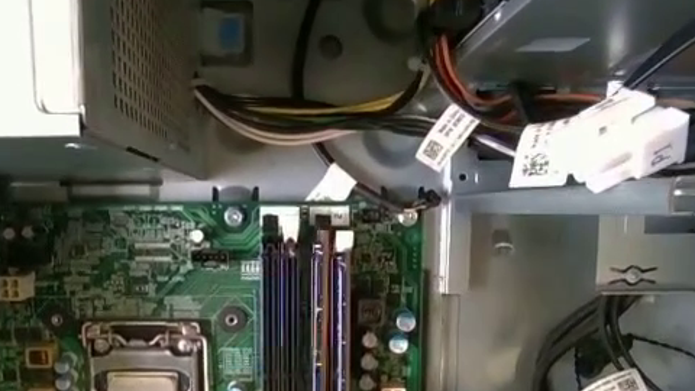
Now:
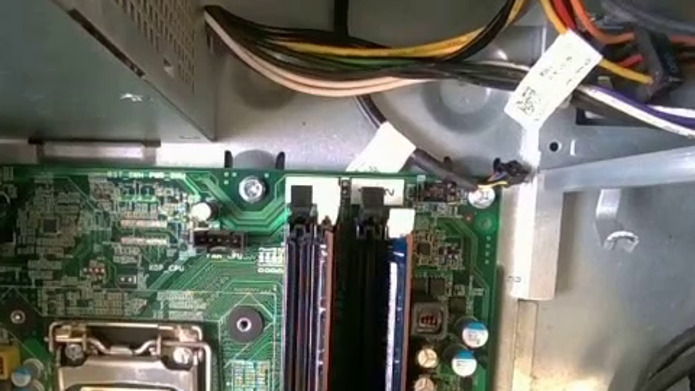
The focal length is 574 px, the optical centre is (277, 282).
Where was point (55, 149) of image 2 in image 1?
[81, 189]
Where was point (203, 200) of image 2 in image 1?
[197, 226]
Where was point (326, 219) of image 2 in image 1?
[289, 239]
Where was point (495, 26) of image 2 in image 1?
[410, 92]
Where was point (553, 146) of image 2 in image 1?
[462, 177]
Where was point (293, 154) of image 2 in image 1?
[264, 187]
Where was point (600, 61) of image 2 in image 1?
[480, 122]
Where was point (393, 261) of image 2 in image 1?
[339, 269]
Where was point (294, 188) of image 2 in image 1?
[265, 217]
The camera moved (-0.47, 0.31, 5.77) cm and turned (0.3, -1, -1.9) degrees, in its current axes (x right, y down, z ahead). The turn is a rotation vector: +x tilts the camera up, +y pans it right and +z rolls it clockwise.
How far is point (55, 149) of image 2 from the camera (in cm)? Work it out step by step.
Same point in image 1: (81, 189)
Lens distortion: small
Corrected for the turn = (81, 189) rotated by (-0.3, 1, 1.9) degrees = (95, 186)
Disparity in x = 95 - 55 = 40 px
Pixels from centre = 95 - 277 = -182 px
Depth = (focal length * move right - pixels from centre * move ahead) / disparity = (574 * (-0.47) - (-182) * 5.77) / 40 = (-269.78 - (-1050.14)) / 40 = 780.36 / 40 = 19.5 cm
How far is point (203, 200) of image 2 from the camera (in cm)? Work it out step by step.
Same point in image 1: (197, 226)
Lens distortion: small
Corrected for the turn = (197, 226) rotated by (-0.3, 1, 1.9) degrees = (209, 227)
Disparity in y = 227 - 200 = 27 px
Pixels from centre = 227 - 282 = -55 px
Depth = (focal length * move down - pixels from centre * move ahead) / disparity = (574 * 0.31 - (-55) * 5.77) / 27 = (177.94 - (-317.35)) / 27 = 495.29 / 27 = 18.3 cm
